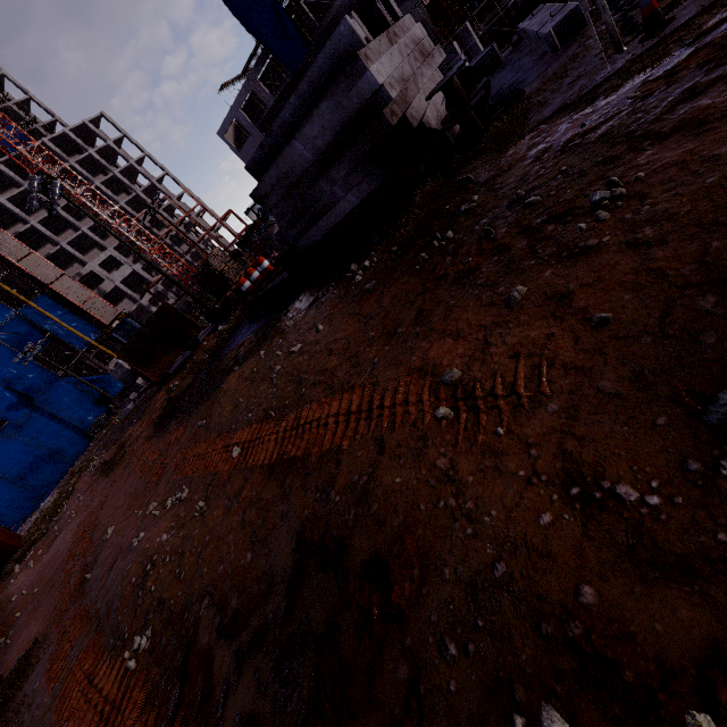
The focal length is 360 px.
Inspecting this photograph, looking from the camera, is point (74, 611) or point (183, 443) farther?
point (183, 443)

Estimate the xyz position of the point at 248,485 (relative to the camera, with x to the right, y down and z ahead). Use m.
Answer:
(-1.34, 1.42, 4.23)

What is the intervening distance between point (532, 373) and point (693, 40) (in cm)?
394

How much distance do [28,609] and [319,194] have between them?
1255 centimetres

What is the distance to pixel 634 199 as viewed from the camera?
2648 millimetres

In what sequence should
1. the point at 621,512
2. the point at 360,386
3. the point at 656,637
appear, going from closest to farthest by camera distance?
the point at 656,637, the point at 621,512, the point at 360,386

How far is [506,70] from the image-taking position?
8.66 metres

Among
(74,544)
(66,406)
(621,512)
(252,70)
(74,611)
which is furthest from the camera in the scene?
(66,406)

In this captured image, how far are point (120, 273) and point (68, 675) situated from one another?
64376 millimetres

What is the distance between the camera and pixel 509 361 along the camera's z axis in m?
2.47

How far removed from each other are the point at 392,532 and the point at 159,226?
7871 centimetres

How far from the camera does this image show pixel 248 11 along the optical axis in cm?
3069

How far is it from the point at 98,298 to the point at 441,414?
61.3 metres

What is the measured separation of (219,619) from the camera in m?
3.04

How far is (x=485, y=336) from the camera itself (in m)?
2.83

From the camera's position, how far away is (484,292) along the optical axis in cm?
329

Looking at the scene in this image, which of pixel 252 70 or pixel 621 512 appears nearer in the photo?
pixel 621 512

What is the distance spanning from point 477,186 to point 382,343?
106 inches

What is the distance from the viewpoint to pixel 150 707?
302cm

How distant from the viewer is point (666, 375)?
174 centimetres

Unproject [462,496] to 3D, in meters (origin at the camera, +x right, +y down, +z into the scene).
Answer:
(0.55, 0.74, 2.02)

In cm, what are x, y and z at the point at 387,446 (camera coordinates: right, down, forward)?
(18, 62, 272)

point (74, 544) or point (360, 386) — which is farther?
point (74, 544)
